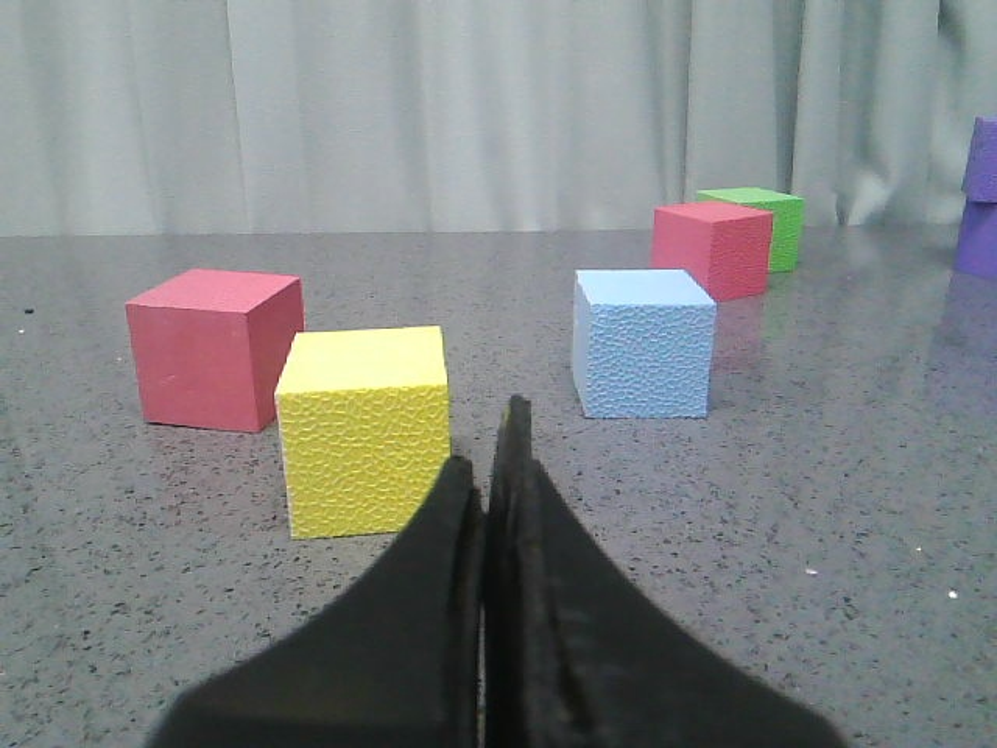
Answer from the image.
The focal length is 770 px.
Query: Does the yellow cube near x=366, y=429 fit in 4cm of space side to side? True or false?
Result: False.
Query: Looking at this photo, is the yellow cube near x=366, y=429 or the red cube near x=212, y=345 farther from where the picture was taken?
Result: The red cube is the more distant one.
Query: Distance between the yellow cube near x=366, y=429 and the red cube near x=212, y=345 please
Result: Straight line: 4.7in.
